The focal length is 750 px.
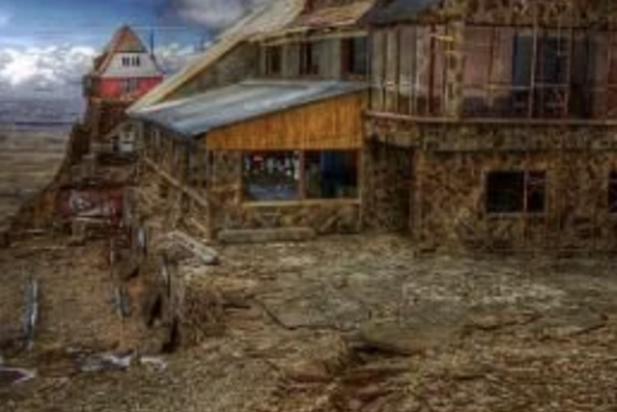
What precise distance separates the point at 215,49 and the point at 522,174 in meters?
19.1

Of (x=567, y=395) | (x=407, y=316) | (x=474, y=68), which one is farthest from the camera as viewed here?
(x=474, y=68)

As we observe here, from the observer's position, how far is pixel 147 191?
31075 millimetres

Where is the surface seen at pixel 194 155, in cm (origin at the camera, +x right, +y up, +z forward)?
(-363, 160, 2328)

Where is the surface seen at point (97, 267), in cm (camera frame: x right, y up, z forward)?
(-832, -241, 2906)

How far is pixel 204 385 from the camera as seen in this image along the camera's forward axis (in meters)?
12.4

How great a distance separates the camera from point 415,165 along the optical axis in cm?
2108

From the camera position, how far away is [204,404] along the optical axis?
11688mm

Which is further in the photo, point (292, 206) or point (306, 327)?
point (292, 206)

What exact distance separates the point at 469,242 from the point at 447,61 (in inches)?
198

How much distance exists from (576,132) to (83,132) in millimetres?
33294

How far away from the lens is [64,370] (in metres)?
15.6

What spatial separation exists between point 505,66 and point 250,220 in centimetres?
828

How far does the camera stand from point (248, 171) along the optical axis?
97.8ft

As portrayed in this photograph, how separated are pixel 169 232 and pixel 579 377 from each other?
14.8m

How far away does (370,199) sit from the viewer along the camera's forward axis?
2292 cm

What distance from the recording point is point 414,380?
1123 cm

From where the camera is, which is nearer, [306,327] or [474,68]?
[306,327]

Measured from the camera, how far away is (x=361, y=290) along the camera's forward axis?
16.9 metres

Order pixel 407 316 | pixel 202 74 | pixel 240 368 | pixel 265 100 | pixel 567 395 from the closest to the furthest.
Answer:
1. pixel 567 395
2. pixel 240 368
3. pixel 407 316
4. pixel 265 100
5. pixel 202 74

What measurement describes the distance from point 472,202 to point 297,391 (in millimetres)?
11455

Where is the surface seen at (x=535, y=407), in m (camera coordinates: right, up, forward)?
(2.78, -2.46, 10.12)

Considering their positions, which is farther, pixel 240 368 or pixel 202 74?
pixel 202 74
